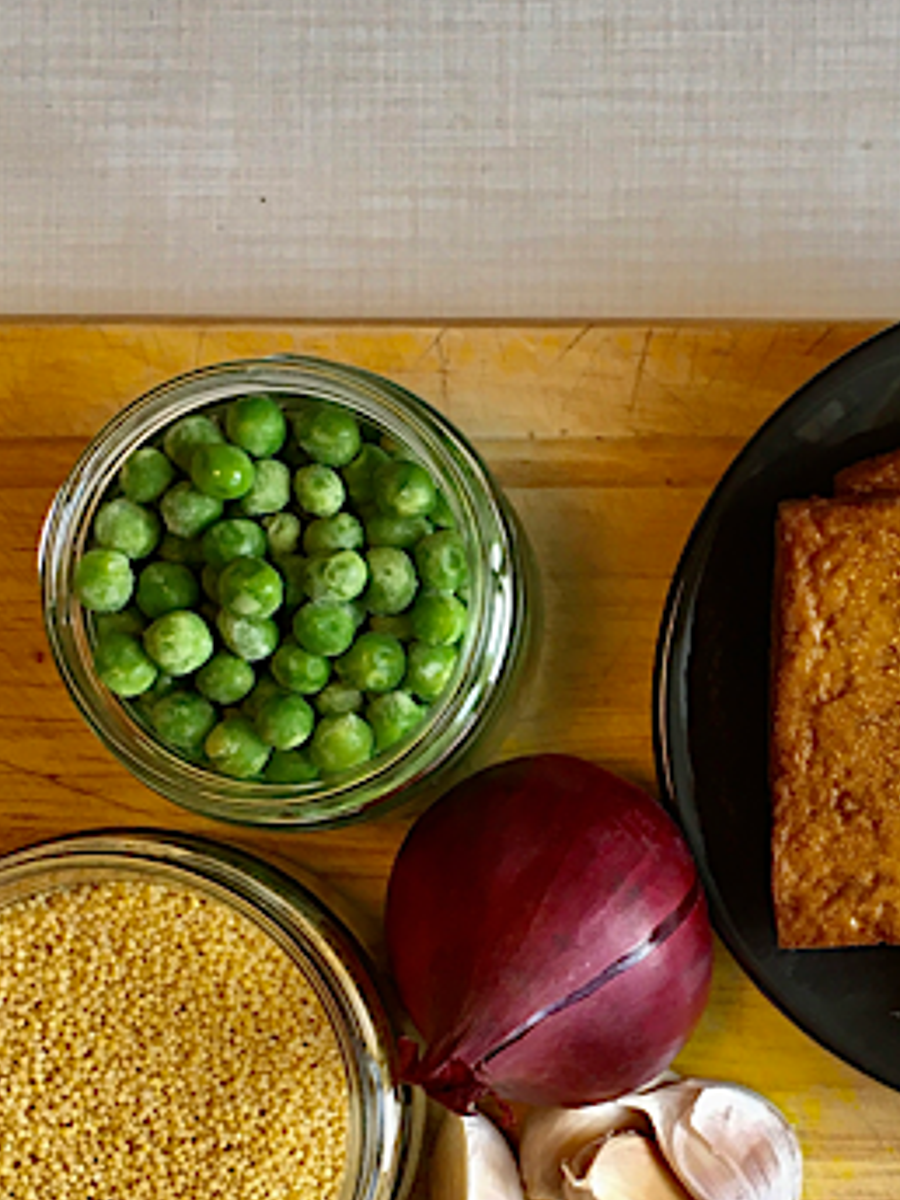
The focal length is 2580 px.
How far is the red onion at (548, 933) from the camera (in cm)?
42.1
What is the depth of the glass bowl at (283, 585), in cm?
41.8
